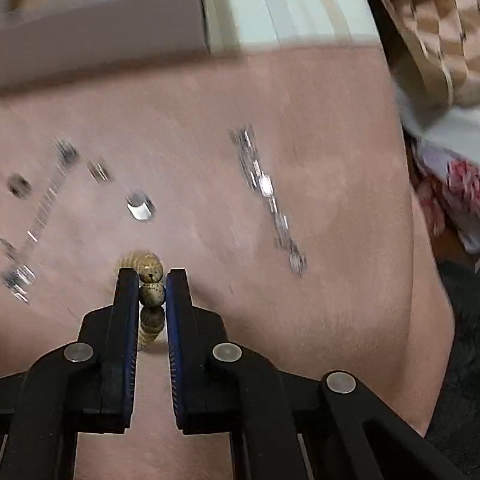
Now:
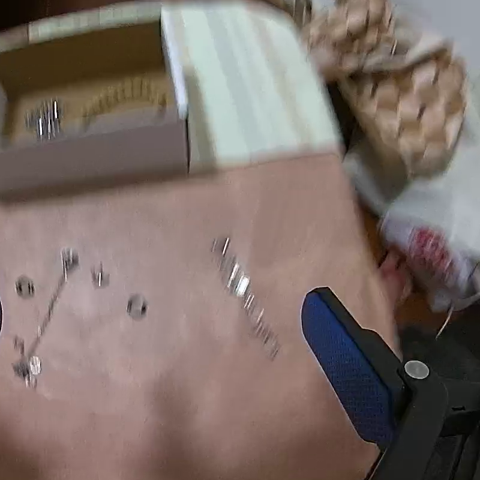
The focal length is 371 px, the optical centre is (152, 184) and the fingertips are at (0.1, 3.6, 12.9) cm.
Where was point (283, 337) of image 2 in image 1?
[312, 251]
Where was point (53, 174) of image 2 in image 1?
[52, 58]
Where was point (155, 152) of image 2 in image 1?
[167, 28]
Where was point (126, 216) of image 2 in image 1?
[134, 103]
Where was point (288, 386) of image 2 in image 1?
[316, 311]
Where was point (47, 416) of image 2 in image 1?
[36, 336]
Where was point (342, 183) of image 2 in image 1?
[384, 80]
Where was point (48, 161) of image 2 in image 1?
[46, 40]
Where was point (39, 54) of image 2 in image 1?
out of view
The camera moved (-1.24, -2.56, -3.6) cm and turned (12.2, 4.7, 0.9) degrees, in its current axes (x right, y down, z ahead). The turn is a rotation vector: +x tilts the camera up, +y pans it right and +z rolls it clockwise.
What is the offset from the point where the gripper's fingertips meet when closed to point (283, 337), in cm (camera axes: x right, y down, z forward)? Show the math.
In image 1: (312, 251)
Lens distortion: too large to triangulate
Depth by eye ≈ 22.4 cm
Right of the camera ≈ 8.8 cm
Down from the camera ≈ 10.3 cm
Offset = (right, down, depth) - fingertips = (8.8, 10.3, 22.4) - (0.1, 3.6, 12.9) = (8.7, 6.7, 9.5) cm
Between the fingers? no
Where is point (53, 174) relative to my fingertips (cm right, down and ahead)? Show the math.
In image 1: (52, 58)
Lens distortion: too large to triangulate
Depth by eye ≈ 28.3 cm
Right of the camera ≈ -7.7 cm
Down from the camera ≈ -0.8 cm
Offset = (right, down, depth) - fingertips = (-7.7, -0.8, 28.3) - (0.1, 3.6, 12.9) = (-7.8, -4.4, 15.4) cm
Between the fingers? no
